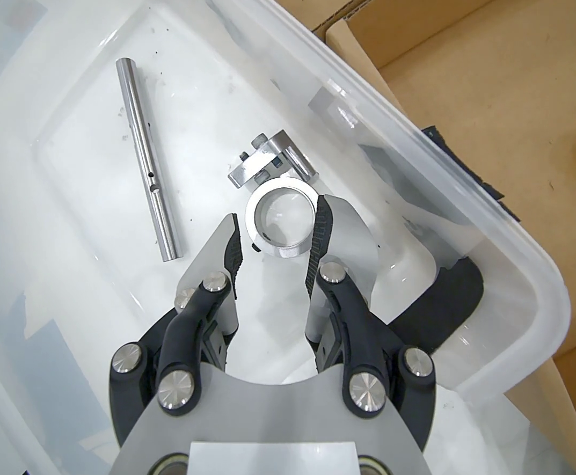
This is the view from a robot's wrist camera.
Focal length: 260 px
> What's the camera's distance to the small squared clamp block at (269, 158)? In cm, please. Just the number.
15.5
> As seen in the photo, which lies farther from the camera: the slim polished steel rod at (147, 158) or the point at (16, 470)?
point at (16, 470)
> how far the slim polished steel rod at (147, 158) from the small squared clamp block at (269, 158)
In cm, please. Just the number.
9.2
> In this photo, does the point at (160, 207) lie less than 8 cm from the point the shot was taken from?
Nope.
